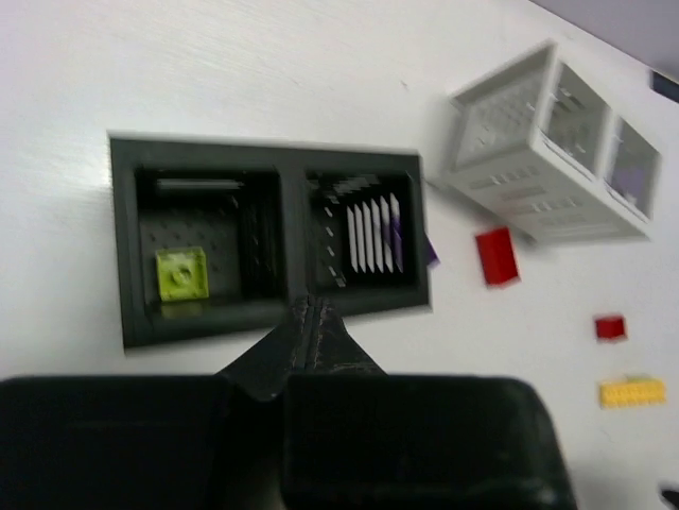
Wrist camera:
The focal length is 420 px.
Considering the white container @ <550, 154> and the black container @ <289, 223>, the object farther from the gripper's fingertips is the white container.
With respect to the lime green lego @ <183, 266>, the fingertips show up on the right side of the frame.
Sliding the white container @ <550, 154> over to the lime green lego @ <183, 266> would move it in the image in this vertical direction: down.
